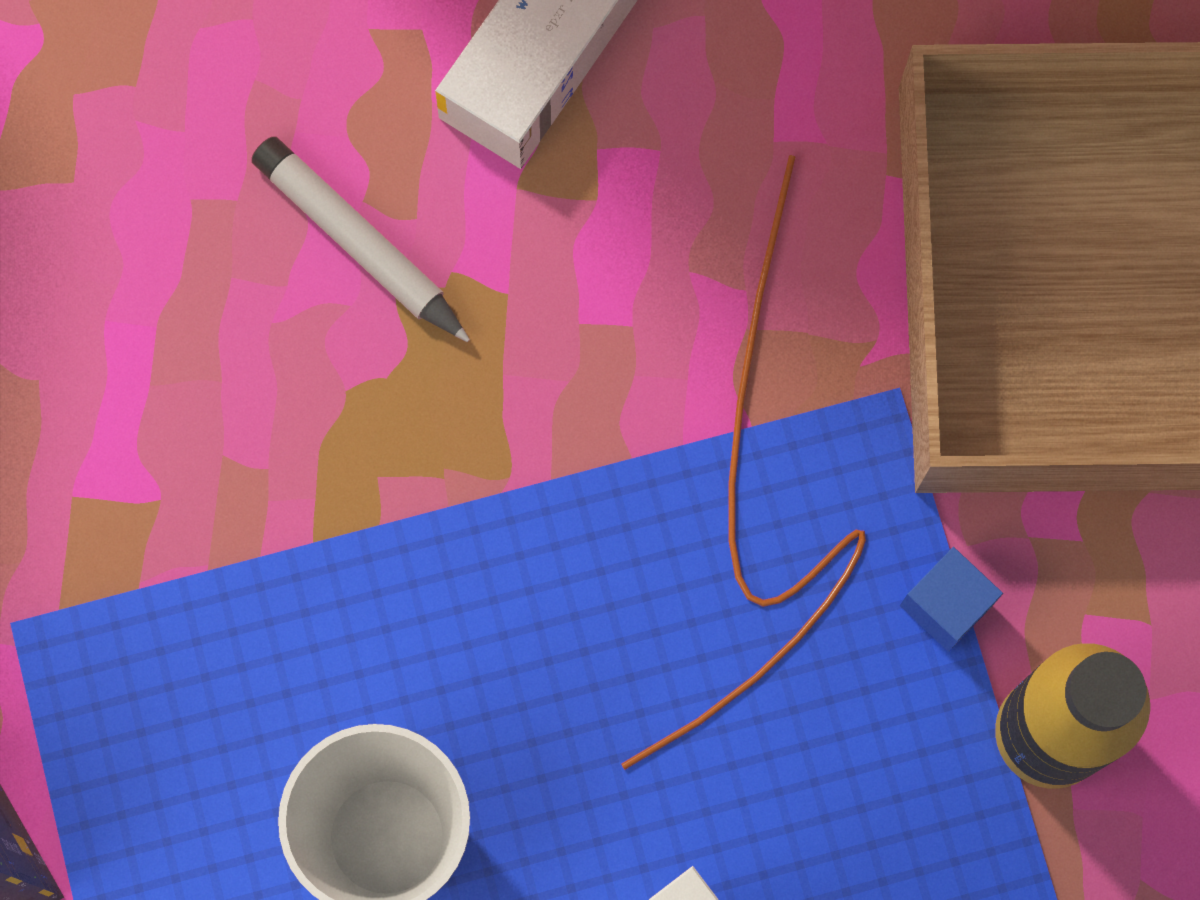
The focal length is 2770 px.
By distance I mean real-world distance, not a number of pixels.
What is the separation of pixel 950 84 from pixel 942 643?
258 millimetres

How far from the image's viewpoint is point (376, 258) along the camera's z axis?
1.250 metres

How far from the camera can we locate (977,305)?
4.133 ft

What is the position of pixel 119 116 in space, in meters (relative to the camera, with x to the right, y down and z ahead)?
(-0.223, -0.155, 1.281)

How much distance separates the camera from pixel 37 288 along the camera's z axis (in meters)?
1.262

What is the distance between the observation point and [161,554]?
1.235 metres

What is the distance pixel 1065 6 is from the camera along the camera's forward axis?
1.298 m

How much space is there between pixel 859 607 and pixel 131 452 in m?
0.334

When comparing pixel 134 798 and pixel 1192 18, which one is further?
pixel 1192 18

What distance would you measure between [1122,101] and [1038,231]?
0.076 m

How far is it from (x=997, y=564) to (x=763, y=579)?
0.345 ft

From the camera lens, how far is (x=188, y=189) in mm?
1274

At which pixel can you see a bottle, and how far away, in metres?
[1073, 716], 1.100 metres

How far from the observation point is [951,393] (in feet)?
4.102

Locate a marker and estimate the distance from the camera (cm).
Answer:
(355,235), 125.2 cm

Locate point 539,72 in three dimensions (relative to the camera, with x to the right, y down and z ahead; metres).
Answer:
(-0.027, -0.170, 1.248)

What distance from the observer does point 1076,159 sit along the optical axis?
50.24 inches
